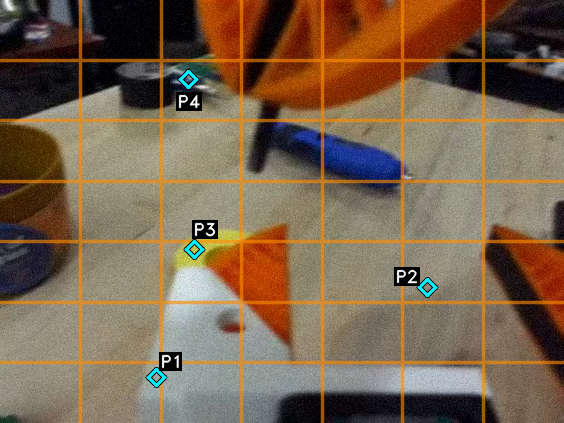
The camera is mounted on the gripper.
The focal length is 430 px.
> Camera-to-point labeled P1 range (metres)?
0.116 m
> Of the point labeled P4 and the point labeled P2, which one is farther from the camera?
the point labeled P4
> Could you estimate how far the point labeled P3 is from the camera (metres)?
0.399 m
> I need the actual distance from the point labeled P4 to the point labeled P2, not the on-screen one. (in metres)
0.545 m
